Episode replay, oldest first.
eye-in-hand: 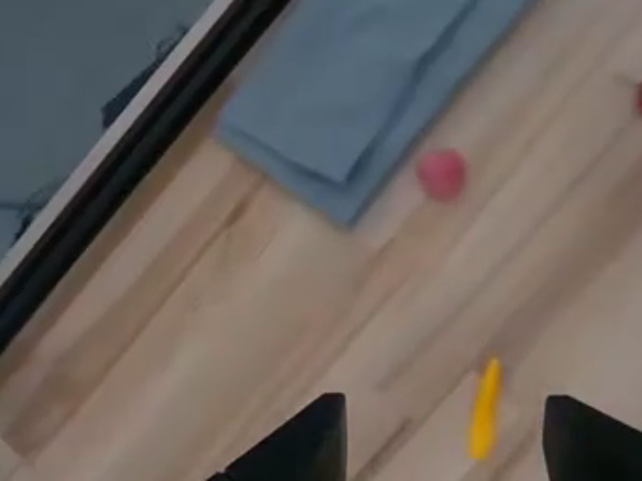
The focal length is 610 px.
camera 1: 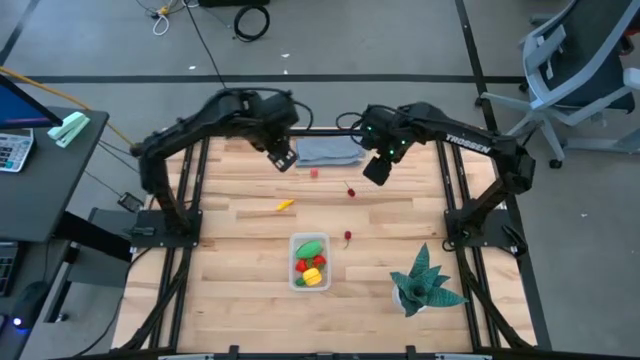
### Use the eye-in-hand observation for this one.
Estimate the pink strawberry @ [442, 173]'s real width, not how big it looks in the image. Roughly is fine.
3 centimetres

